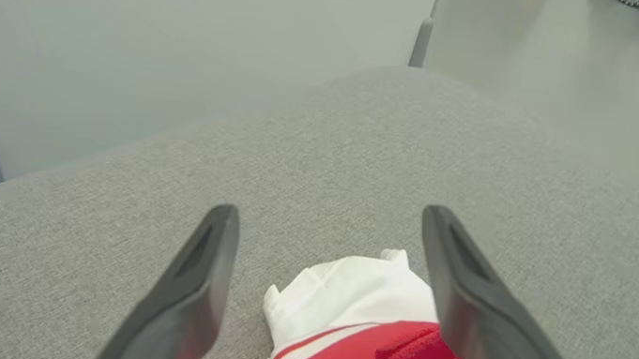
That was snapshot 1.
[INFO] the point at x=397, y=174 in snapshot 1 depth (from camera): 38.1 cm.
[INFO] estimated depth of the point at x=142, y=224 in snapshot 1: 29.3 cm.
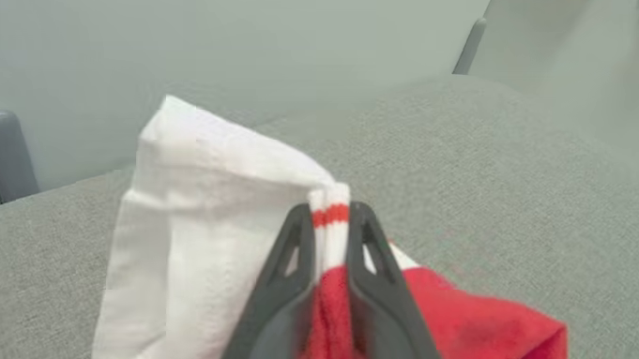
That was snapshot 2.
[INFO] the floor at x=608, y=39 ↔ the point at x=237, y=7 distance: 199.3 cm.
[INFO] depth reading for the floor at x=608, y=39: 201.9 cm.
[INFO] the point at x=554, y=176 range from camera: 39.8 cm.
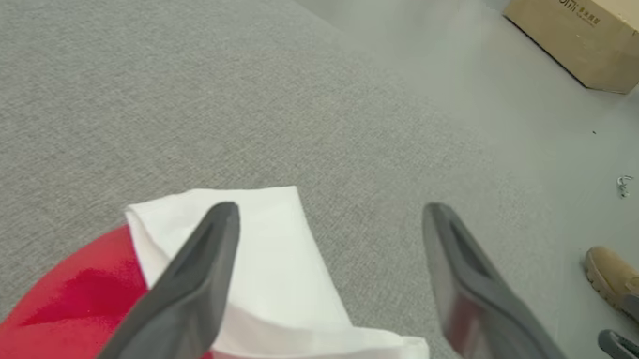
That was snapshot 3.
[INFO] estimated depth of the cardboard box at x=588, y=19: 196.7 cm.
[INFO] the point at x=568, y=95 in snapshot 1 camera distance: 166.2 cm.
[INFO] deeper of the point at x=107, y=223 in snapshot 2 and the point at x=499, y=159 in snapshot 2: The point at x=499, y=159 in snapshot 2.
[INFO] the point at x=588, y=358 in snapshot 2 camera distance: 25.8 cm.
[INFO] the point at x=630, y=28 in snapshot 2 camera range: 218.7 cm.
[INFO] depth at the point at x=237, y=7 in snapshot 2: 62.8 cm.
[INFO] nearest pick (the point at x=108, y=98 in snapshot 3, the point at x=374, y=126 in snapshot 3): The point at x=108, y=98 in snapshot 3.
